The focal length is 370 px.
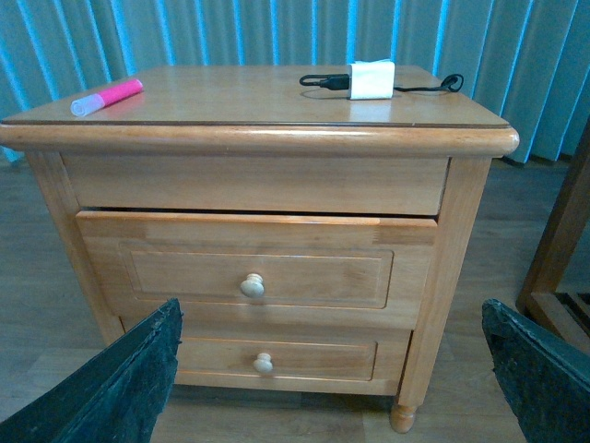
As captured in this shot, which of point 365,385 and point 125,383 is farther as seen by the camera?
point 365,385

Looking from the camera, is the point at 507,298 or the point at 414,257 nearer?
the point at 414,257

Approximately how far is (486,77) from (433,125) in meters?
1.416

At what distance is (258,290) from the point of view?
0.423m

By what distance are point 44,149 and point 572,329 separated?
0.901 metres

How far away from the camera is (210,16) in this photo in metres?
1.305

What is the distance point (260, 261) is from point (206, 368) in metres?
0.224

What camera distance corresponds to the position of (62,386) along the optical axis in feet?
0.224

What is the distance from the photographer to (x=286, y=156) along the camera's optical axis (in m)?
0.344

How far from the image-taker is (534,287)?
0.801m

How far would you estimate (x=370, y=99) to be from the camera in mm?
410

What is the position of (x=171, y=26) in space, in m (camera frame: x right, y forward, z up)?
(-0.446, 1.312, 0.720)

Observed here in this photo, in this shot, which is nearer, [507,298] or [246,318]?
[246,318]

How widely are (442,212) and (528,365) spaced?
309 mm

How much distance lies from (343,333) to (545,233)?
553 mm

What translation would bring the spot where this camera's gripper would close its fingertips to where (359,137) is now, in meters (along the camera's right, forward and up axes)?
(0.049, 0.223, 0.100)

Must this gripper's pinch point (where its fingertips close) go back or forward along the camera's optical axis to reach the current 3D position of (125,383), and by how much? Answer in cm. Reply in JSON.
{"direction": "back", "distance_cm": 2.6}

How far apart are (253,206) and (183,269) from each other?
0.121 m

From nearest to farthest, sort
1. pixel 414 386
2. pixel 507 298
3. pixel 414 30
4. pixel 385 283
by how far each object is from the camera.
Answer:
pixel 385 283, pixel 414 386, pixel 507 298, pixel 414 30

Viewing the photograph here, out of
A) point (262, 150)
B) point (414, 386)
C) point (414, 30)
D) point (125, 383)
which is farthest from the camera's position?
point (414, 30)

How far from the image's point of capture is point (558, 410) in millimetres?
73

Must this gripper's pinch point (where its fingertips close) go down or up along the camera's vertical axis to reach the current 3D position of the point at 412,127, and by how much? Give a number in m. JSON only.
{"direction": "up", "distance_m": 0.109}

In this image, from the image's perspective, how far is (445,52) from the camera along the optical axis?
1401mm

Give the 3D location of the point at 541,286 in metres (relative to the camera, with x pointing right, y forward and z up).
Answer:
(0.539, 0.797, -0.133)

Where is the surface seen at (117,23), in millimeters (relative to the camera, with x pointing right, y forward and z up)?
(-624, 1273, 709)

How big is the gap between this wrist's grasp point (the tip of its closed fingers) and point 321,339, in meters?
0.399

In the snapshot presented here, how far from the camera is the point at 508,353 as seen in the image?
0.285 feet
